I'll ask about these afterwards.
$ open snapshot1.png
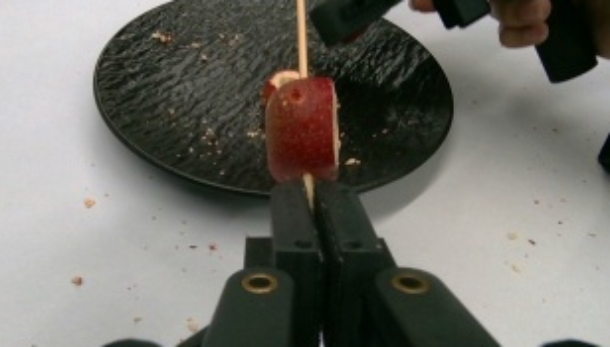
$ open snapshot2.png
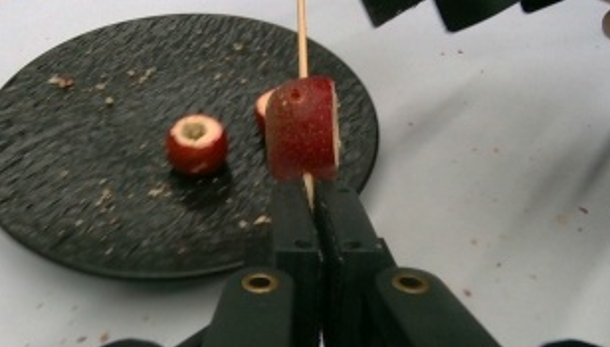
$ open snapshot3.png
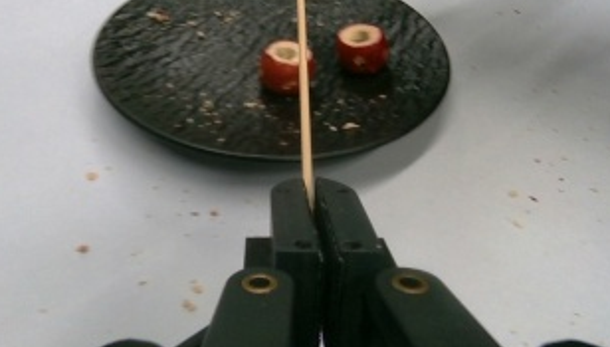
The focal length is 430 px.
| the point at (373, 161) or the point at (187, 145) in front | The point at (187, 145) |
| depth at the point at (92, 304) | 15.9 cm |
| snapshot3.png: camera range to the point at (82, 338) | 15.0 cm |
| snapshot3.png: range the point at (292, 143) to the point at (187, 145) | 4.9 cm |
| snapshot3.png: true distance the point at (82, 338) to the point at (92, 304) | 1.4 cm |
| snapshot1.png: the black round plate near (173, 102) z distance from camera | 24.0 cm |
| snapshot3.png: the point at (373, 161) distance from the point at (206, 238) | 9.7 cm |
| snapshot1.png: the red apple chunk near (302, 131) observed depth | 9.9 cm |
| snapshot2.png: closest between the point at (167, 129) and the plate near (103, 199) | The plate near (103, 199) |
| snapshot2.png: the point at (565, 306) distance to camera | 19.7 cm |
